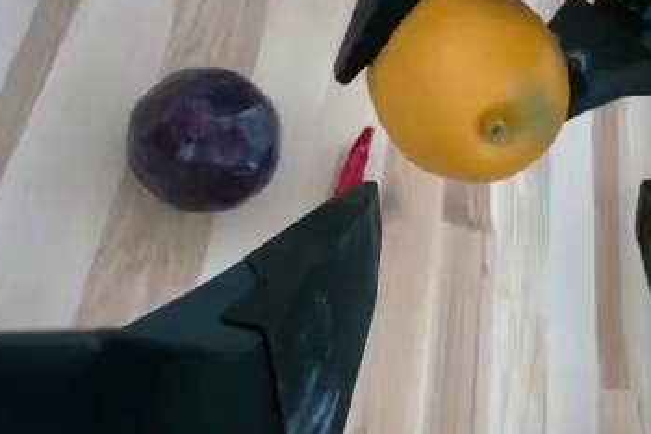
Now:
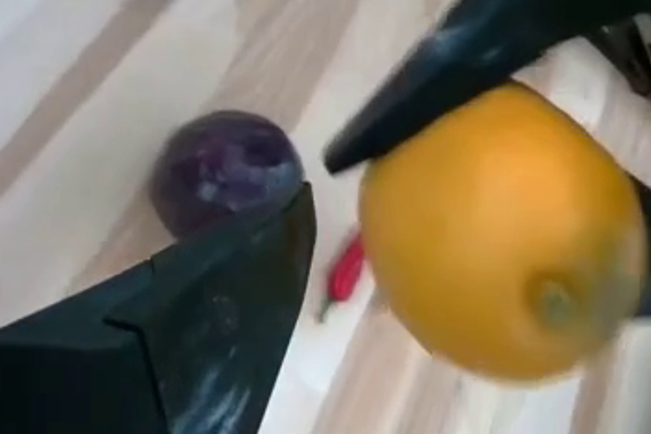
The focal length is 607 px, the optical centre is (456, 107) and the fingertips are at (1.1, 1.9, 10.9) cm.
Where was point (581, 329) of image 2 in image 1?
[522, 140]
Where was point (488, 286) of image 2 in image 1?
[455, 127]
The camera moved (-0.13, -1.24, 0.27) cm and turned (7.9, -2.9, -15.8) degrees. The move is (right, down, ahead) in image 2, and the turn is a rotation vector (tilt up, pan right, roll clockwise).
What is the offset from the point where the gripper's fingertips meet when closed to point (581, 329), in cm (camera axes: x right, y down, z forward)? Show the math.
In image 1: (522, 140)
Lens distortion: small
Corrected for the turn = (522, 140) rotated by (-7.9, 2.9, 15.8) degrees = (531, 246)
Parallax in y = 246 - 329 = -83 px
Pixels from centre = 246 - 107 = 139 px
Depth = (focal length × move down - pixels from centre × move ahead) / parallax = (607 × (-1.24) - 139 × 0.27) / (-83) = (-752.68 - 37.53) / (-83) = -790.21 / (-83) = 9.5 cm
Right of the camera = (x - centre x) × depth / focal length = (581 - 456) × 9.5 / 607 = 2.0 cm
Down from the camera = (y - centre y) × depth / focal length = (329 - 107) × 9.5 / 607 = 3.5 cm
Offset = (right, down, depth) - fingertips = (2.0, 3.5, 9.5) - (1.1, 1.9, 10.9) = (0.9, 1.6, -1.4) cm
Between the fingers? maybe
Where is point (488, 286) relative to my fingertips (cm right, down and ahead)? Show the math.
In image 1: (455, 127)
Lens distortion: small
Corrected for the turn = (455, 127) rotated by (-7.9, 2.9, 15.8) degrees = (469, 214)
Parallax in y = 214 - 286 = -72 px
Pixels from centre = 214 - 107 = 107 px
Depth = (focal length × move down - pixels from centre × move ahead) / parallax = (607 × (-1.24) - 107 × 0.27) / (-72) = (-752.68 - 28.89) / (-72) = -781.57 / (-72) = 10.9 cm
Right of the camera = (x - centre x) × depth / focal length = (488 - 456) × 10.9 / 607 = 0.6 cm
Down from the camera = (y - centre y) × depth / focal length = (286 - 107) × 10.9 / 607 = 3.2 cm
Offset = (right, down, depth) - fingertips = (0.6, 3.2, 10.9) - (1.1, 1.9, 10.9) = (-0.5, 1.3, 0.0) cm
Between the fingers? maybe
